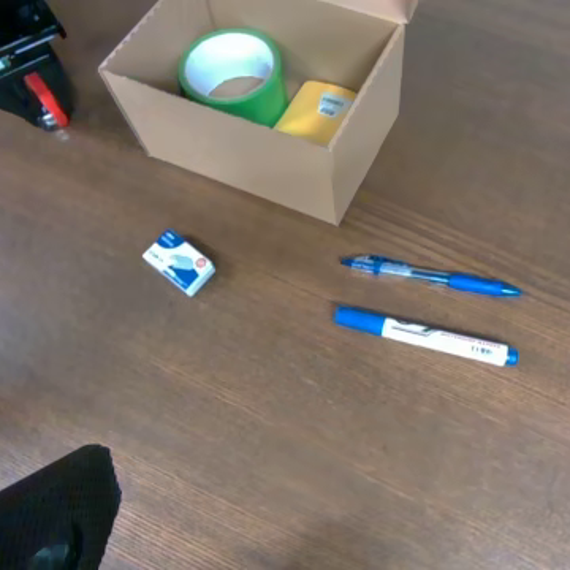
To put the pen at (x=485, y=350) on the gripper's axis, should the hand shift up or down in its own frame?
down
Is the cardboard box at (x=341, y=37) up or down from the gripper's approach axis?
up
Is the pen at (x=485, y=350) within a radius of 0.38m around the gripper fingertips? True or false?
true
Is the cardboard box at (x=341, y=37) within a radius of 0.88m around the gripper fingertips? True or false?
true
